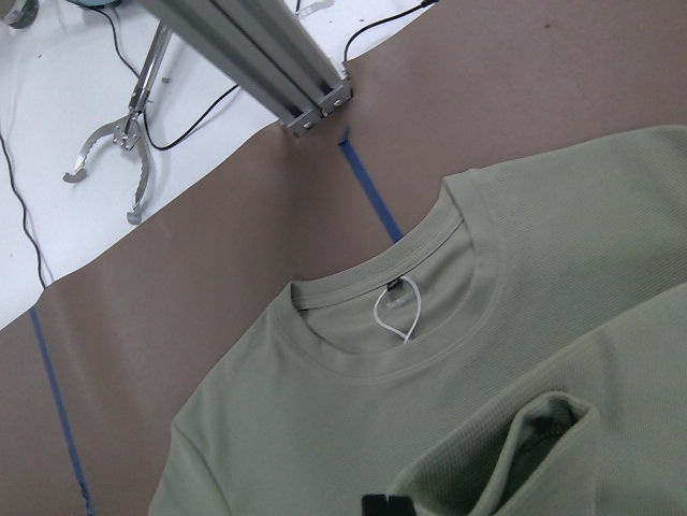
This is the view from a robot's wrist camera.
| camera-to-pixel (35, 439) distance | 524 millimetres |
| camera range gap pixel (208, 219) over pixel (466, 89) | 76 millimetres |
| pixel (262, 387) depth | 432 millimetres |
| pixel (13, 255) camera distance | 733 millimetres |
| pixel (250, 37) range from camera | 332 millimetres |
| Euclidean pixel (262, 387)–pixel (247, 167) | 204 millimetres |
